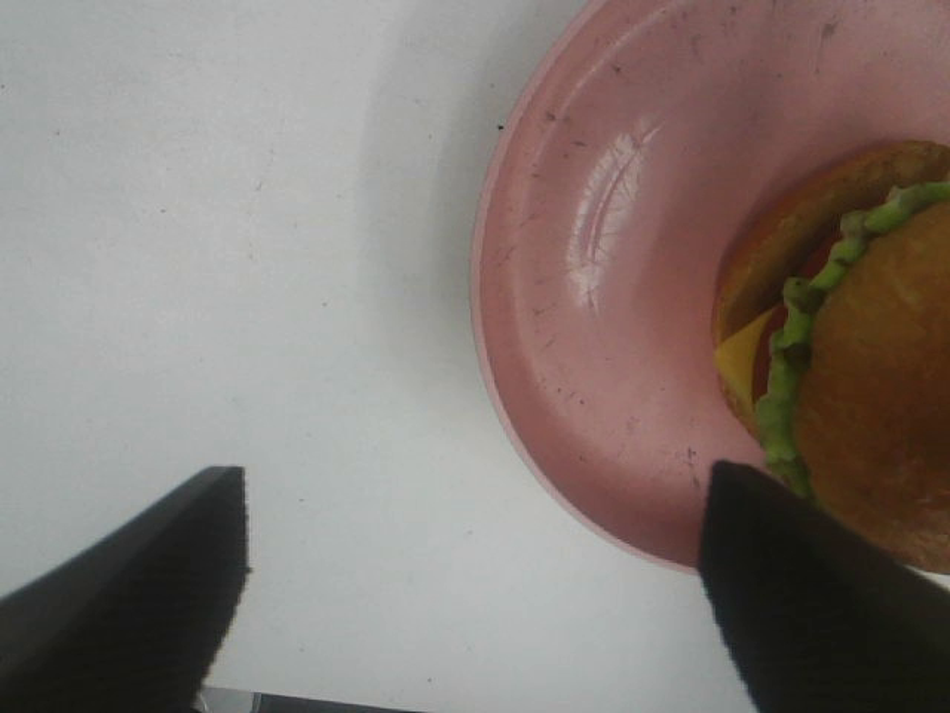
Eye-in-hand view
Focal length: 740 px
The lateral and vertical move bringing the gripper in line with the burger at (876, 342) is ten centimetres right and one centimetre up.
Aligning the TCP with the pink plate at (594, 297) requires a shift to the right.
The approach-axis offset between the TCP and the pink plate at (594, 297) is thirteen centimetres.
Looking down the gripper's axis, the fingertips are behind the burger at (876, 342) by six centimetres.
